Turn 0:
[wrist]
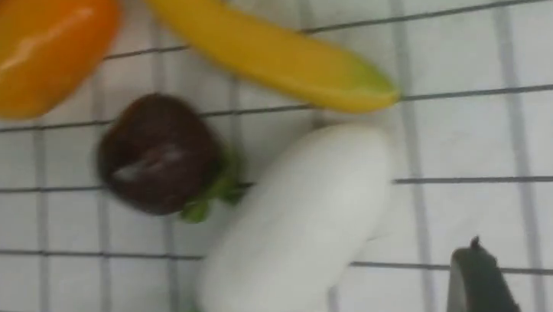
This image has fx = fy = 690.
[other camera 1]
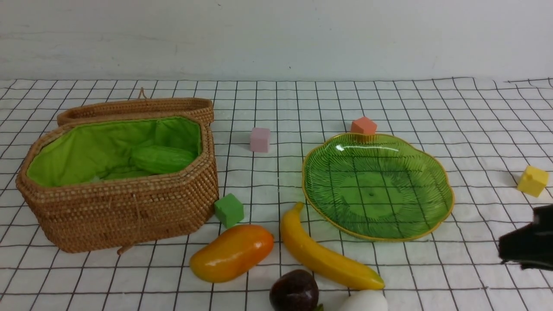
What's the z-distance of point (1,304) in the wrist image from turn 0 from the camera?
0.434m

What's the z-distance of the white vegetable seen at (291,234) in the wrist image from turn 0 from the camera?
0.306m

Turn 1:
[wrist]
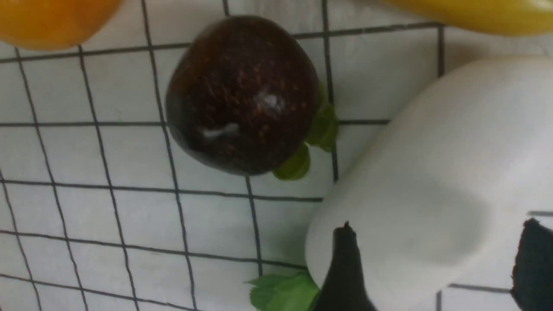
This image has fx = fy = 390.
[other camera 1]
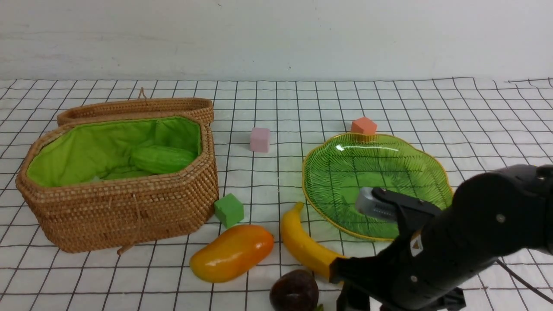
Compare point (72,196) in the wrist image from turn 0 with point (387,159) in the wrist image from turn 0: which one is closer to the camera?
Point (387,159) in the wrist image from turn 0

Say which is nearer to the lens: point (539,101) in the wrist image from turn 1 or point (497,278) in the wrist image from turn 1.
Point (539,101) in the wrist image from turn 1

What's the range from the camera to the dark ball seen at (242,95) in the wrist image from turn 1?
0.136m

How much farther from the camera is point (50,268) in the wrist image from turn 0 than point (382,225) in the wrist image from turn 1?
0.264m

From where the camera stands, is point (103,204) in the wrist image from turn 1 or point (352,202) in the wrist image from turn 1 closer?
Point (352,202) in the wrist image from turn 1

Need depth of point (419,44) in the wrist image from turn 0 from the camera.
0.337m

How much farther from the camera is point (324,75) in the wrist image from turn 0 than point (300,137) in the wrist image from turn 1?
0.178m

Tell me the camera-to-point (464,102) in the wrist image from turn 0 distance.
0.325m

